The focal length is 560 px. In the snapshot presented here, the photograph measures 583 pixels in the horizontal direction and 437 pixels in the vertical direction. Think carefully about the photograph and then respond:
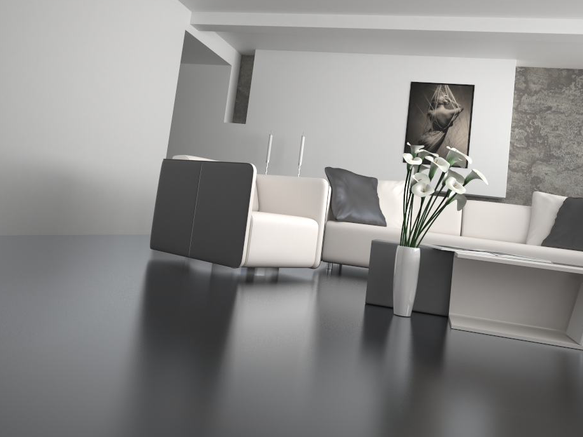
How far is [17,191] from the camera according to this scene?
4022 millimetres

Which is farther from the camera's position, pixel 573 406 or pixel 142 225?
pixel 142 225

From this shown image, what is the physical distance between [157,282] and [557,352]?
1726 millimetres

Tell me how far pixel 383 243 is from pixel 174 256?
1.71 metres

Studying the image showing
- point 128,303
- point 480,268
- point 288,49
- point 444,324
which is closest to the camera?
point 128,303

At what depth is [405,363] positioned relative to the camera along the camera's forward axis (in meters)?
1.73

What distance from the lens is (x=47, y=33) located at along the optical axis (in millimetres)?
4022

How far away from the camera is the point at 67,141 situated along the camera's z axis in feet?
14.6

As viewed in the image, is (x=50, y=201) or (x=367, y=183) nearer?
(x=50, y=201)

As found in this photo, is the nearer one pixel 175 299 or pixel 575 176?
pixel 175 299

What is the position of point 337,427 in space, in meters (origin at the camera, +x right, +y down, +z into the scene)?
(0.09, 0.40, 1.15)

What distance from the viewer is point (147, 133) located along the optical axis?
5.56 meters

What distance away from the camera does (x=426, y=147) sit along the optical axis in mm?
6637

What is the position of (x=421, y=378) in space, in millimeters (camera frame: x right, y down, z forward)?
(354, 429, 1586)

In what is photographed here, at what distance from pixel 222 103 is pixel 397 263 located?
5253mm

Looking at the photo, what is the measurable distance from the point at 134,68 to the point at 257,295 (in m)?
3.33

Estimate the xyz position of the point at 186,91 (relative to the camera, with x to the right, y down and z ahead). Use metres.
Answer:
(-1.44, -1.73, 7.51)

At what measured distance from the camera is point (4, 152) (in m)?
3.84

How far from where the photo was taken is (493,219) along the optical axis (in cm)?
472

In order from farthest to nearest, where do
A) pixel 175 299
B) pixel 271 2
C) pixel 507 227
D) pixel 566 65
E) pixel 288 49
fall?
1. pixel 288 49
2. pixel 566 65
3. pixel 271 2
4. pixel 507 227
5. pixel 175 299

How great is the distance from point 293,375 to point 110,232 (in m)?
4.13

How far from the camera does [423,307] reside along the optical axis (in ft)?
9.13

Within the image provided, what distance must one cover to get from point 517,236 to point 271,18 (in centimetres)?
329
